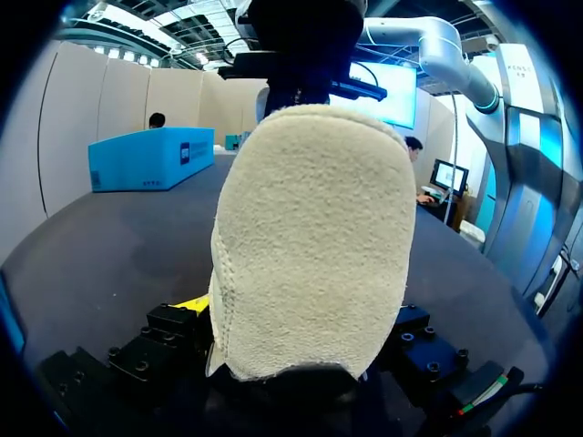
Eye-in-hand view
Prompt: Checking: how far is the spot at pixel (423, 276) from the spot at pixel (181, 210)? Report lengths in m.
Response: Roughly 0.354m.

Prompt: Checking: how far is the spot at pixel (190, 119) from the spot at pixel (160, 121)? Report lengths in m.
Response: Roughly 0.622m.

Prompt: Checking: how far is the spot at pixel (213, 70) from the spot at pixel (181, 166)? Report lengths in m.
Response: Roughly 2.592m.

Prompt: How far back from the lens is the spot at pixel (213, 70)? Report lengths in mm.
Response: Roughly 1892mm.

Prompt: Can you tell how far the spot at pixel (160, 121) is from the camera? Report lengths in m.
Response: Roughly 1.570m.

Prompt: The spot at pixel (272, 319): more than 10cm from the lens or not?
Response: Nope.

